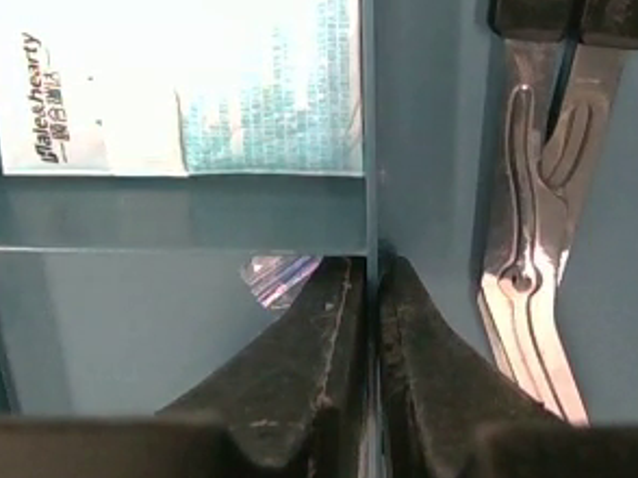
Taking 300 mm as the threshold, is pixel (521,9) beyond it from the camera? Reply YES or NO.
NO
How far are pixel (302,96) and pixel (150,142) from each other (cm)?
It's about 3.0 cm.
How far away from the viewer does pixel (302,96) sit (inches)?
Roughly 6.0 in from the viewpoint.
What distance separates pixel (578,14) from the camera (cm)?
Maybe 14.1 cm.
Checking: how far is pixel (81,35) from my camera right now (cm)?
Somewhere near 15.1 cm.
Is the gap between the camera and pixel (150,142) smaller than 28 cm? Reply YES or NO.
YES
